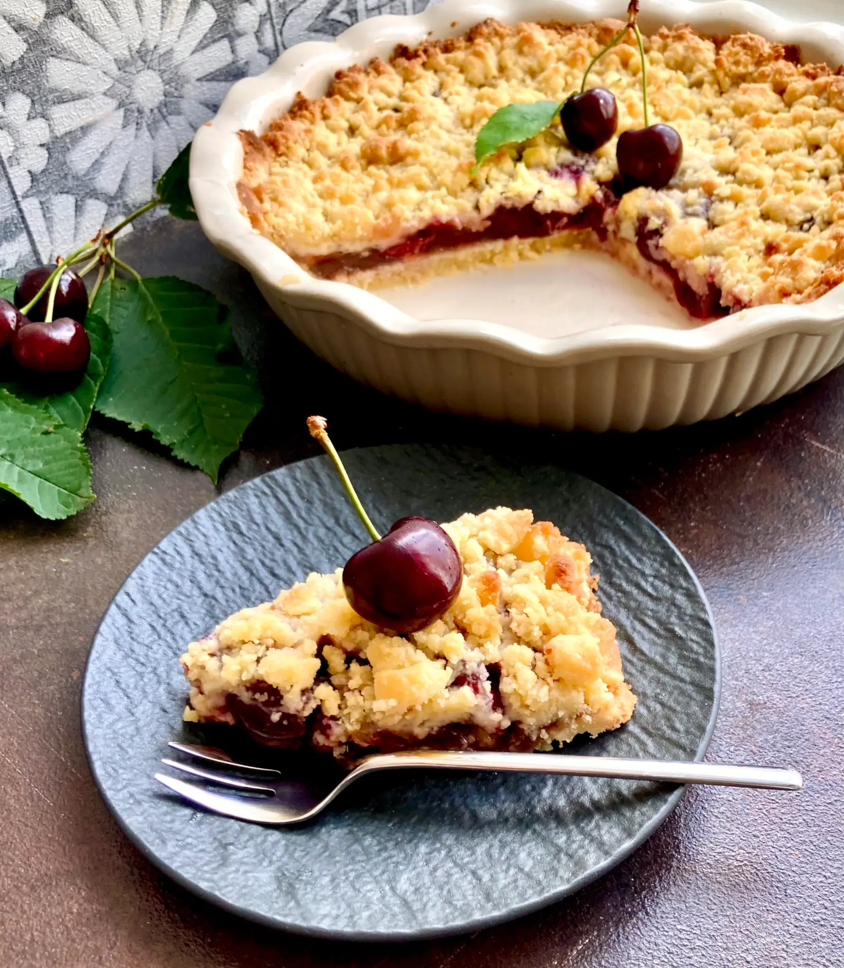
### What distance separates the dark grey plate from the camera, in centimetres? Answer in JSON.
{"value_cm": 38.8}

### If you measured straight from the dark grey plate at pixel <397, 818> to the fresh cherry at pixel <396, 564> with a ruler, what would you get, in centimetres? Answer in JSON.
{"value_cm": 6.2}

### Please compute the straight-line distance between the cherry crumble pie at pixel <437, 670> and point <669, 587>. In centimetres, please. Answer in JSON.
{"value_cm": 7.8}

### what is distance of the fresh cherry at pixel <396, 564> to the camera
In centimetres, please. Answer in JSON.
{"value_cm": 38.1}

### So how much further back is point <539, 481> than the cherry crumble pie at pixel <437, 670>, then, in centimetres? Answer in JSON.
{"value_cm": 7.5}

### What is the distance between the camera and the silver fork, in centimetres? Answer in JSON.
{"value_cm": 39.2}

